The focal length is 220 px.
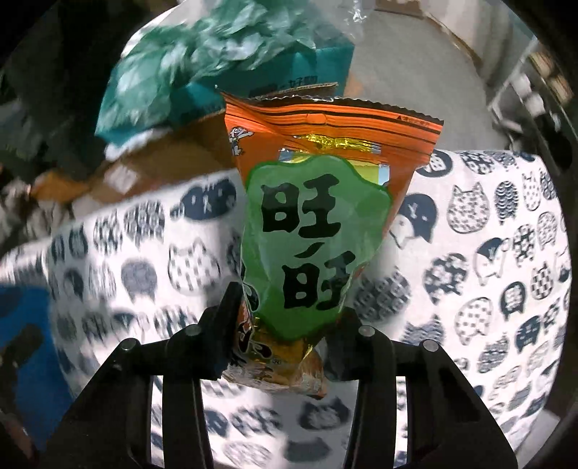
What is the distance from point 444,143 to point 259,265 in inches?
29.23

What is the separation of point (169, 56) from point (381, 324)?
0.296m

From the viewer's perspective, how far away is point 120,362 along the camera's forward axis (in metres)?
0.054

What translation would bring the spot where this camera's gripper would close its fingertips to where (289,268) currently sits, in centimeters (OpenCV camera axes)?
(0.2, -2.6, -5.9)

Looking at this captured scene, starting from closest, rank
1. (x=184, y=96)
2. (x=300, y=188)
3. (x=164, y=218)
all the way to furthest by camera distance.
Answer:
(x=300, y=188), (x=164, y=218), (x=184, y=96)

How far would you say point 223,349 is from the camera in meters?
0.075

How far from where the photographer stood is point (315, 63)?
0.203m

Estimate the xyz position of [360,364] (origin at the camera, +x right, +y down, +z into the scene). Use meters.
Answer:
(0.028, 0.045, 0.064)

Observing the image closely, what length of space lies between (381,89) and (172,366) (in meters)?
0.845

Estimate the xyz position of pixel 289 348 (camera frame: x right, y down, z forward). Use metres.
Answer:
(0.004, 0.046, 0.081)

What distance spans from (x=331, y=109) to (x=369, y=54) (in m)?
0.950

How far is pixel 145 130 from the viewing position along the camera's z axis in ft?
0.735

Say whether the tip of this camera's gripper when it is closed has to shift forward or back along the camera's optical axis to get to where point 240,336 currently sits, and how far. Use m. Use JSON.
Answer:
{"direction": "back", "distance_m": 0.044}

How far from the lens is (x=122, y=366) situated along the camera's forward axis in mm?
52

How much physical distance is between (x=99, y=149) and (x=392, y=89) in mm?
837

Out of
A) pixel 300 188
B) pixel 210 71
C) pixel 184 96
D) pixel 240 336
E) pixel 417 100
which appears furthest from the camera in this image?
pixel 417 100

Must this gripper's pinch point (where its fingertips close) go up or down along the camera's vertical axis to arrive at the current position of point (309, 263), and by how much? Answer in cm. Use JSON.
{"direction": "up", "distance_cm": 2.7}

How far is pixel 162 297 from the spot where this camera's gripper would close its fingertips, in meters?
0.093

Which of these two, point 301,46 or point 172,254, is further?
point 301,46

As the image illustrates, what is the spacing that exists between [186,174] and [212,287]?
0.289 m

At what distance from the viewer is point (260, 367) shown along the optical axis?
3.30 inches

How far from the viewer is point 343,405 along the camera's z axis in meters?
0.124

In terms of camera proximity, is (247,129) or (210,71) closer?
(247,129)

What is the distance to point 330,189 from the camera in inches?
2.50

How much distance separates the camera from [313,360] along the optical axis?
3.87 inches

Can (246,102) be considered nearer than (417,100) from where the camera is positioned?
Yes

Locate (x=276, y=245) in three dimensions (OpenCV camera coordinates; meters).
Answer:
(-0.001, 0.004, 0.068)
